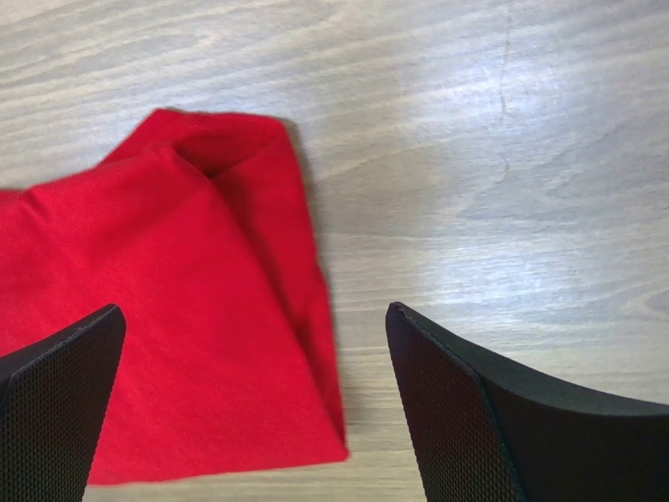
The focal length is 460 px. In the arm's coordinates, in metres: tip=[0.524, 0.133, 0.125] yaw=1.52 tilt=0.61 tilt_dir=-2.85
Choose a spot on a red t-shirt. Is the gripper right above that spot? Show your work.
Red t-shirt: at (136, 314)
Going straight down, the gripper lands at: (302, 240)
Offset right in the image ≈ -0.093 m
Offset up in the image ≈ -0.046 m
Image right, in the arm's axes = (cos(yaw), sin(yaw)) = (cos(1.52), sin(1.52)) = (0.051, 0.999)
Image up, in the arm's axes = (-sin(yaw), cos(yaw)) = (-0.999, 0.051)
Move = offset right · image right + offset up · image up = -0.093 · (0.051, 0.999) + (-0.046) · (-0.999, 0.051) = (0.041, -0.095) m
Goal = tip + move = (0.524, 0.133) + (0.041, -0.095) = (0.565, 0.038) m
Length of the move = √(0.041² + (-0.095)²) = 0.103 m
Lined up (within 0.02 m)? 0.103 ≥ 0.02, so no
